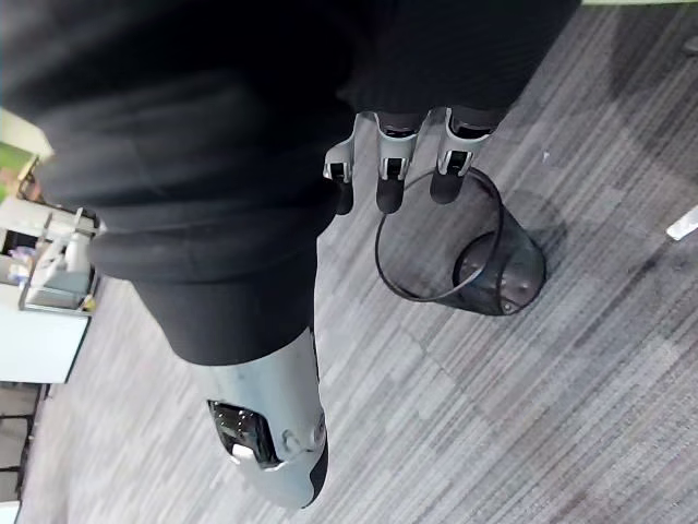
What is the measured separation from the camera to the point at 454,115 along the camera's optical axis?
0.146m

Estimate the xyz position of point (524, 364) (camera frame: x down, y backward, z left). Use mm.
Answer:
(163, -597, -334)

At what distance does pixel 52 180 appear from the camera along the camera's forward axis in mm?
66

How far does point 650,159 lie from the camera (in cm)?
52.8

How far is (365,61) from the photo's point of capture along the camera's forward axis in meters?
0.071

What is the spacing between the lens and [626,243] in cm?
53.0

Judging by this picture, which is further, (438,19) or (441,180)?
(441,180)

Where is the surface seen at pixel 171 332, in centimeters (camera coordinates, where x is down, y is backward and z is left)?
(1.6, -9.2, 4.7)

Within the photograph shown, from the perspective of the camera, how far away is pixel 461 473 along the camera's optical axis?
627mm

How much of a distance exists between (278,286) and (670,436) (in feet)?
2.088

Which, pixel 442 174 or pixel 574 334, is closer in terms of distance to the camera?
pixel 442 174

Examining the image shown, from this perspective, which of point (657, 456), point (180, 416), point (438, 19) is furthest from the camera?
point (180, 416)

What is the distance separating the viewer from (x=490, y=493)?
0.585m

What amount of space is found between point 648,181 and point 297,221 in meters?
0.699

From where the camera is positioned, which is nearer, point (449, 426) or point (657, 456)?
point (657, 456)

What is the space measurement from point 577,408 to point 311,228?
25.33 inches

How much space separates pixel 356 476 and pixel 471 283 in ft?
1.886

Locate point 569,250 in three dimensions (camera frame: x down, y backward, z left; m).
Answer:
(-0.042, -0.587, -0.410)

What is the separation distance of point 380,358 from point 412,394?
122 millimetres

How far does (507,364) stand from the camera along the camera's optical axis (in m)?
0.617

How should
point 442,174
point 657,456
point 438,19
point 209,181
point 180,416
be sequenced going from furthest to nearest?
point 180,416, point 657,456, point 442,174, point 438,19, point 209,181

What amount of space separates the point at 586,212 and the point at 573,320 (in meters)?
0.193

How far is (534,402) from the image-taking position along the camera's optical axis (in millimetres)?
572
